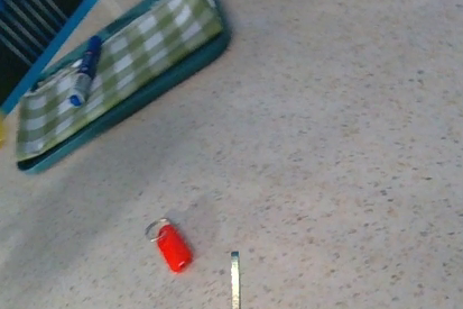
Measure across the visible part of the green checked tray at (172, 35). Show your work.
Real span ≈ 30.6 cm
Opposite edges: (16, 138), (218, 3)
Span in pixels = √((218 − 16)² + (138 − 3)²) = 243 px
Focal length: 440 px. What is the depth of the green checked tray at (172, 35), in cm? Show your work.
Depth = focal length × real span / span in pixels = 440 × 30.6 / 243 = 55.4 cm
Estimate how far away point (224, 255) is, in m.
0.324
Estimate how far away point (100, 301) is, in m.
0.362
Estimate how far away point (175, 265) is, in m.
0.334
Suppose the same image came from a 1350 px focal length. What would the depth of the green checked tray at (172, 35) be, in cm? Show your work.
Depth = focal length × real span / span in pixels = 1350 × 30.6 / 243 = 170.0 cm
